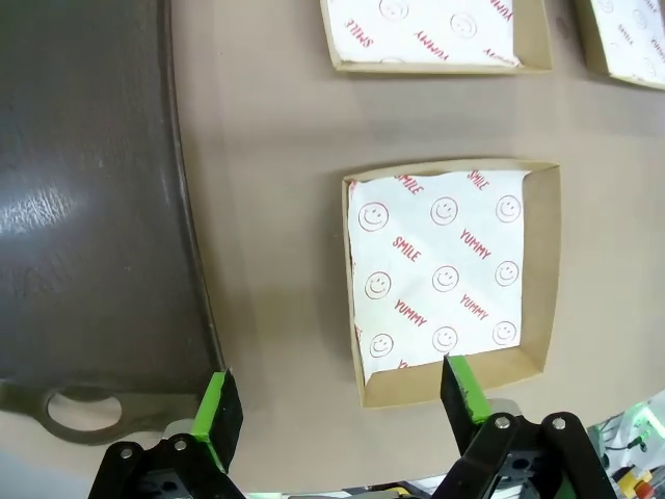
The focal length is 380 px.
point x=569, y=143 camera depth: 0.215 m.
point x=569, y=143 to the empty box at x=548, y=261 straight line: 0.084 m.
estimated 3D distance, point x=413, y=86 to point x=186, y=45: 0.138 m.
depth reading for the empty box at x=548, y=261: 0.213 m.
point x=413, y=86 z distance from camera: 0.203 m.
